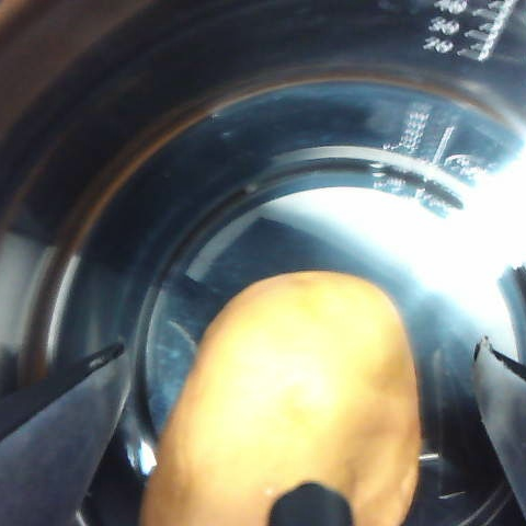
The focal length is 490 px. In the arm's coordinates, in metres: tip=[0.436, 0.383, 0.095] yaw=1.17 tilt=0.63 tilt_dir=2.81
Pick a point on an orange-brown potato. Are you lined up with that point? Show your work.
Orange-brown potato: at (294, 406)
Going straight down, the gripper lands at: (301, 356)
Offset right in the picture: about 0.001 m
Offset up in the picture: about -0.012 m
Picture right, in the arm's axes = (cos(yaw), sin(yaw)) = (cos(1.17), sin(1.17)) = (0.390, 0.921)
Picture up, in the arm's axes = (-sin(yaw), cos(yaw)) = (-0.921, 0.390)
Move = offset right * picture right + offset up * picture up = 0.001 * (0.390, 0.921) + (-0.012) * (-0.921, 0.390) = (0.011, -0.004) m
Goal = tip + move = (0.436, 0.383) + (0.011, -0.004) = (0.447, 0.379) m
Length of the move = sqrt(0.011^2 + (-0.004)^2) = 0.012 m
Lined up (within 0.02 m)? 0.012 < 0.02, so yes
